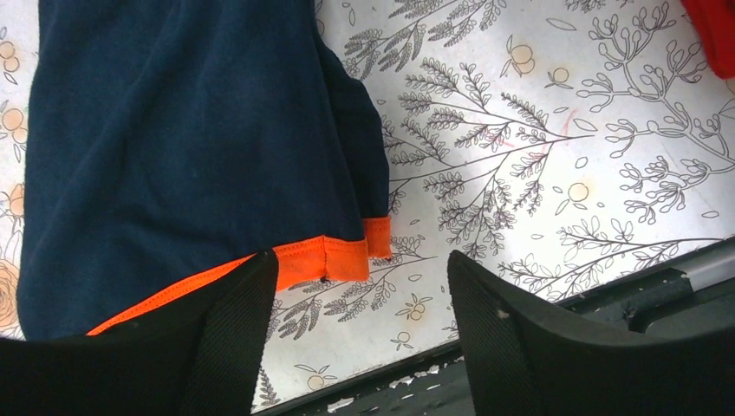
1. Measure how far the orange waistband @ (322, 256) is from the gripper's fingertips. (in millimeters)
about 29 millimeters
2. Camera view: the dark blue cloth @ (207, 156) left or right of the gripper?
left
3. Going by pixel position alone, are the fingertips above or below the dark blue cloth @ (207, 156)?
below
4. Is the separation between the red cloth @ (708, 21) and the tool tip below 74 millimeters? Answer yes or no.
no
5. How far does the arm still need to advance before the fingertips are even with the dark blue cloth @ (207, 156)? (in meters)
about 0.048 meters
